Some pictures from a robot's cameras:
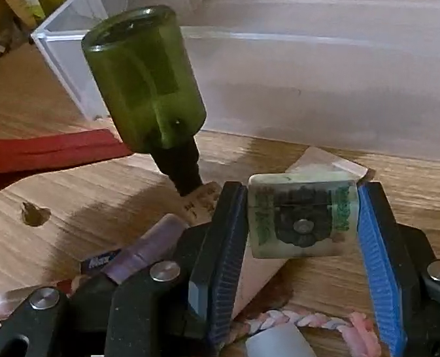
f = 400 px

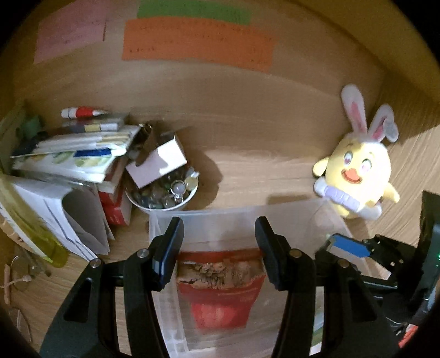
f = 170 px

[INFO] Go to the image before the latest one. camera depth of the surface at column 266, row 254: 131 mm
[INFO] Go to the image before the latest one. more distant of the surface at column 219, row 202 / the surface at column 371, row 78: the surface at column 371, row 78
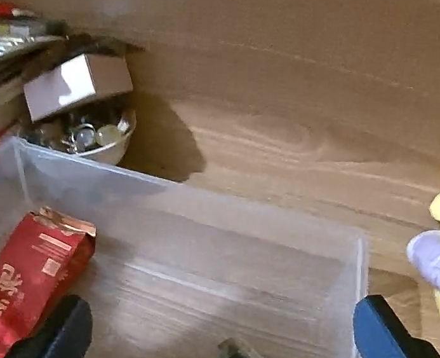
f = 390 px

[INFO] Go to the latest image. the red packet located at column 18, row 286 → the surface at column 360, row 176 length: 294 mm
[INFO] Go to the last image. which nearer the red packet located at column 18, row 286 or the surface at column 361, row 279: the surface at column 361, row 279
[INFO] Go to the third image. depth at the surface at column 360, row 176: 340 mm
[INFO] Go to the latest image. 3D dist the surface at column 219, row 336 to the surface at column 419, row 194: 223 mm
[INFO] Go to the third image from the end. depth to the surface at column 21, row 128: 312 mm
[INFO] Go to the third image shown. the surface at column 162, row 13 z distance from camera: 317 mm
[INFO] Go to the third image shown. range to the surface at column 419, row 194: 328 mm
